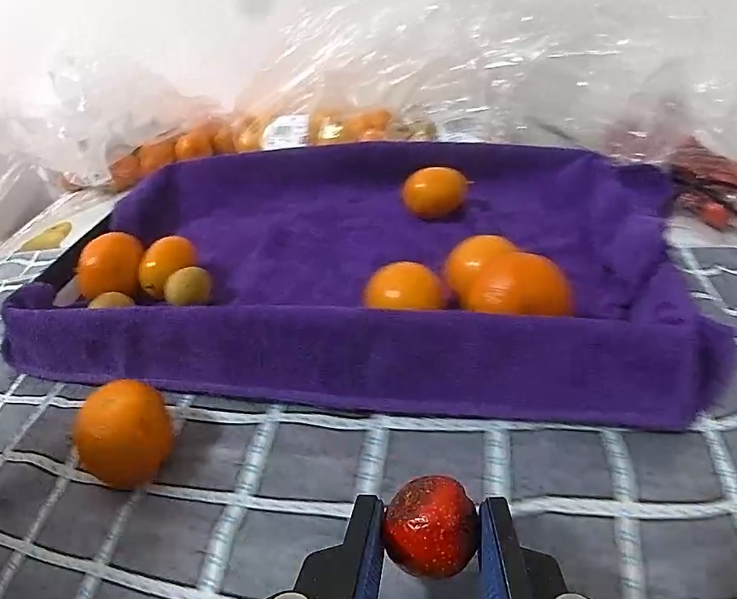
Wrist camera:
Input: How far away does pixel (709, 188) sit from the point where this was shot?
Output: ~29.4 cm
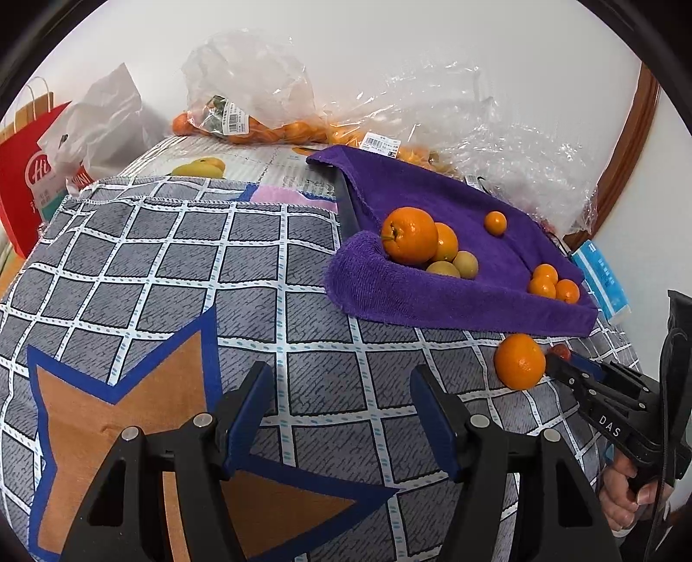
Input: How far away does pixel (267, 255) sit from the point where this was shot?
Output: ~16.5 cm
